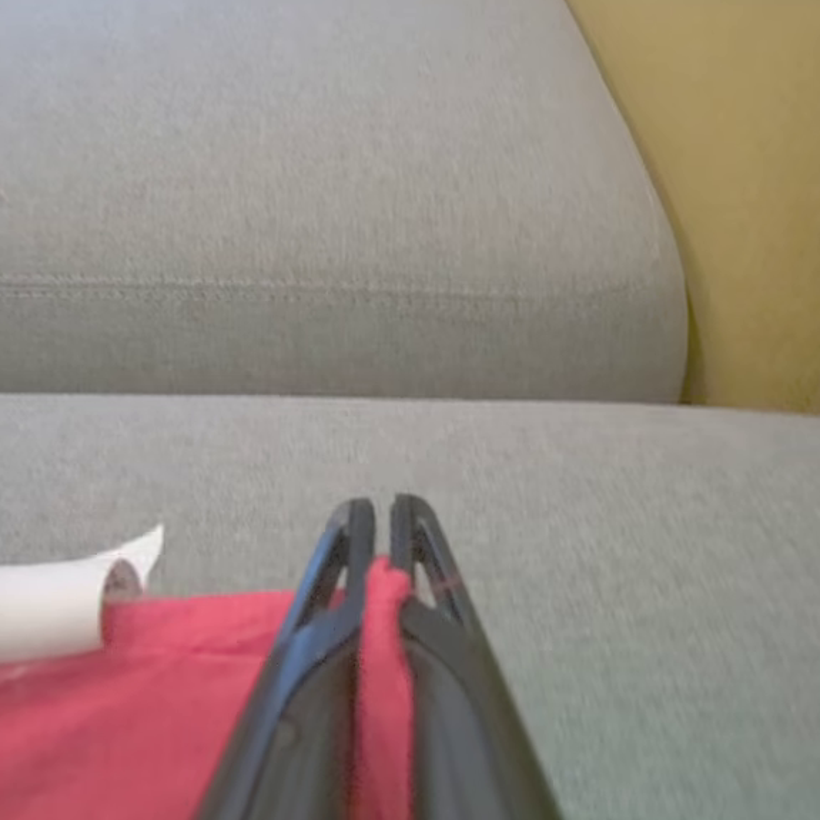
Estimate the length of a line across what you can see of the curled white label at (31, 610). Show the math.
True size ≈ 2.4 cm
Edges: (22, 565), (41, 660)
Size in pixels = √((41 − 22)² + (660 − 565)²) = 97 px
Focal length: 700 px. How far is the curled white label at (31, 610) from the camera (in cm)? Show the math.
Distance from the camera = focal length × true size / size in pixels = 700 × 2.4 / 97 = 17.3 cm
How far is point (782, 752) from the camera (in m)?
0.17
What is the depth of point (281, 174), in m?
0.36
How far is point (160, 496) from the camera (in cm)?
21.3
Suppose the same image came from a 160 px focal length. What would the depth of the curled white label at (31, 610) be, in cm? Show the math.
Distance from the camera = focal length × true size / size in pixels = 160 × 2.4 / 97 = 4.0 cm
